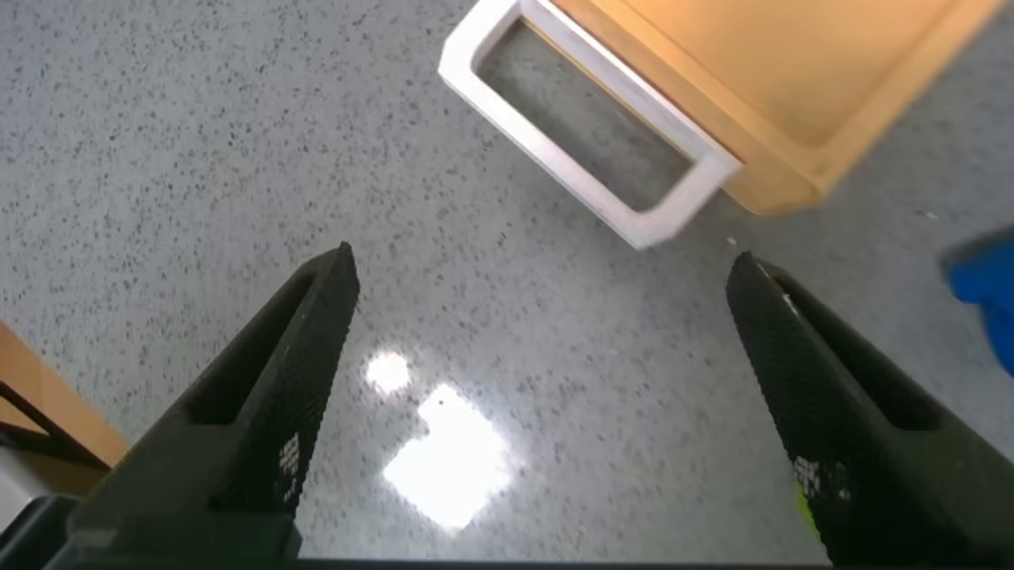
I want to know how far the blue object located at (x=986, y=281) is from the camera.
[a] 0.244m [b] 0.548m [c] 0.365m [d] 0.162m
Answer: a
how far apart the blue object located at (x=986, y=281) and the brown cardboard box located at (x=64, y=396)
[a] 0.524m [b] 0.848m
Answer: a
